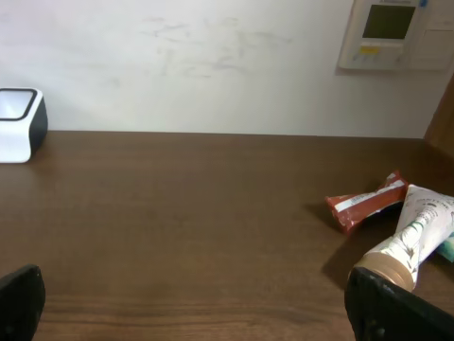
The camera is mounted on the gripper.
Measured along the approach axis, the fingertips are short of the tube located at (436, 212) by 208 millimeters.
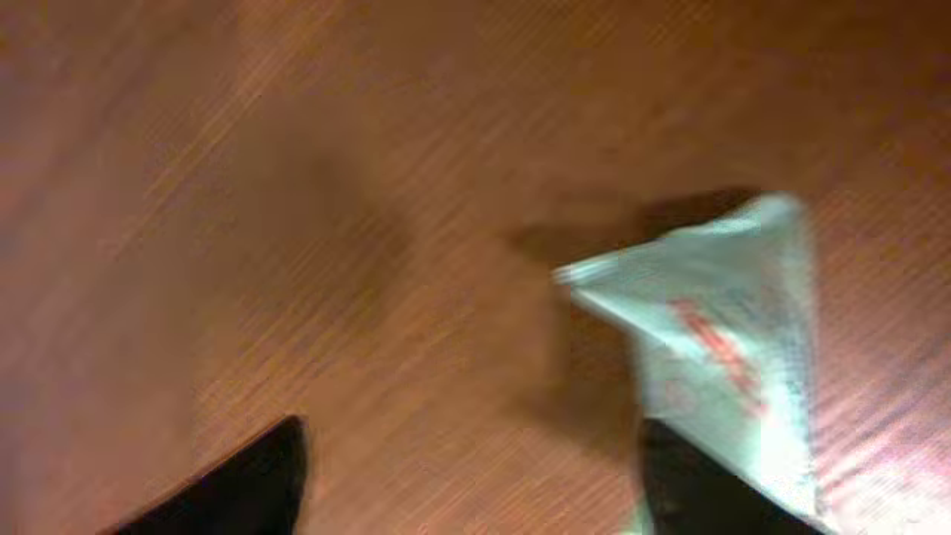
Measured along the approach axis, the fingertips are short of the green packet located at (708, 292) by 89 millimeters.
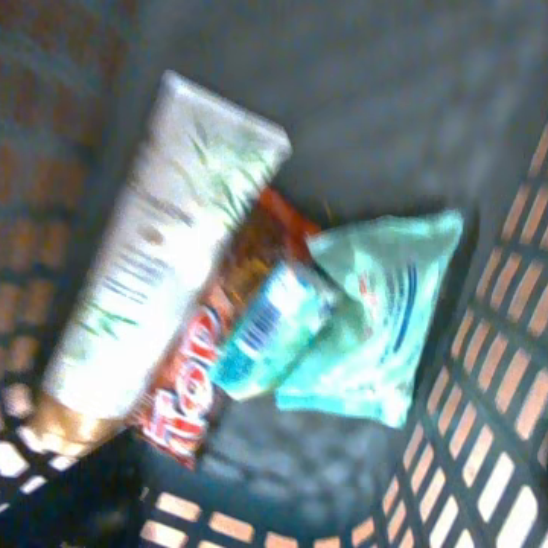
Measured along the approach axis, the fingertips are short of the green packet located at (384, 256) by 173 millimeters.
